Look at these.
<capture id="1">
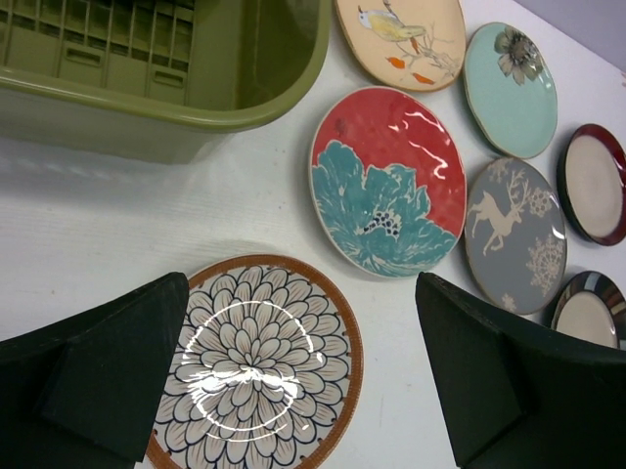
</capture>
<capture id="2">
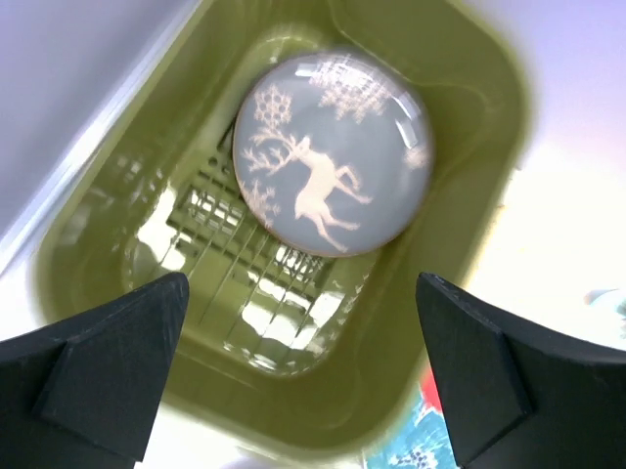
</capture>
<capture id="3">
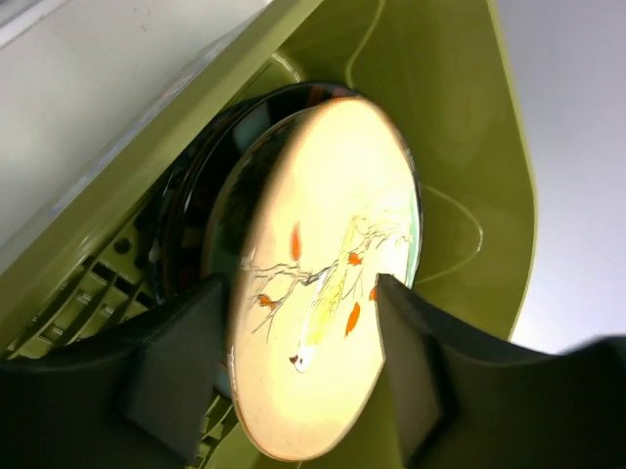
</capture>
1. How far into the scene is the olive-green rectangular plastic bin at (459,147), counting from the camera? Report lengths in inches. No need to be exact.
11 in
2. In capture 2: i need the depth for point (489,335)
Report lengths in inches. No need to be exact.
3 in
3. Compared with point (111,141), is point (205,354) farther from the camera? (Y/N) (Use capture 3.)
N
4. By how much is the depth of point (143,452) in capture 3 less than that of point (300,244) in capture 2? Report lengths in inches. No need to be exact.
12 in
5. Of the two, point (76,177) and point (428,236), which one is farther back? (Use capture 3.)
point (428,236)
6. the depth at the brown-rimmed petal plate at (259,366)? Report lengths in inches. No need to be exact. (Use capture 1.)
13 in
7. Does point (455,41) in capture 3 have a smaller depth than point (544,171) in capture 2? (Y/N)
Y
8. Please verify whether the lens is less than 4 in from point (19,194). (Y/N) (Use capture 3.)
N
